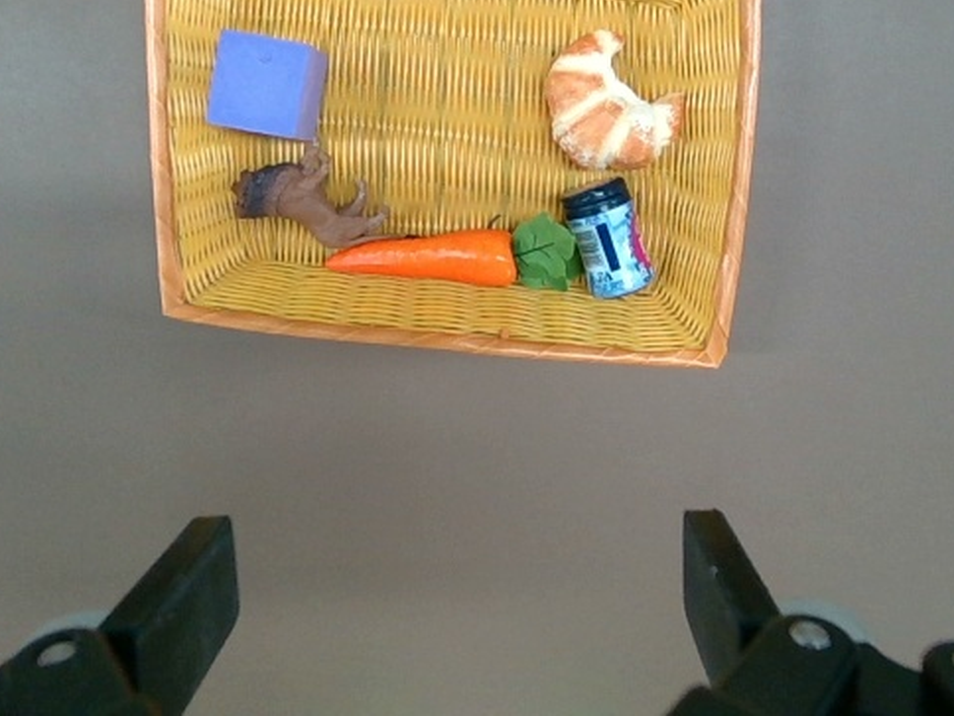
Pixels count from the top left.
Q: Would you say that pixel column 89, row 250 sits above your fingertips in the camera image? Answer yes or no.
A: Yes.
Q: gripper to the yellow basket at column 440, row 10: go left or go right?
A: Pretty sure it's left.
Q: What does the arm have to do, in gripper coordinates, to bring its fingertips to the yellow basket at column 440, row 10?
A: It's 3.7 cm to the left, 18.1 cm up and 40.0 cm forward.
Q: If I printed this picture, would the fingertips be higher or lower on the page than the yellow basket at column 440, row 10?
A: In the picture, the fingertips appear lower than the yellow basket at column 440, row 10.
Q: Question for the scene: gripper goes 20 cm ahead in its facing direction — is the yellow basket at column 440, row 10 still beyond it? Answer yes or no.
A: Yes.
